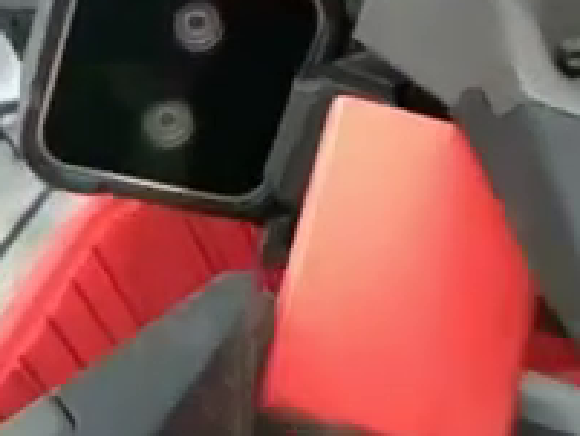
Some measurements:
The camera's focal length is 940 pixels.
Query: Which is nearer in depth, the point at <111, 59> or the point at <431, 333>?
Result: It looks like the point at <431, 333> is nearer.
Query: Estimate how far from the lens the point at <517, 105> is. Round it.
Result: I'd say 11cm.
Query: checking depth order, the point at <535, 428> or the point at <102, 425> nearer the camera?
Result: Pretty sure it's the point at <102, 425>.
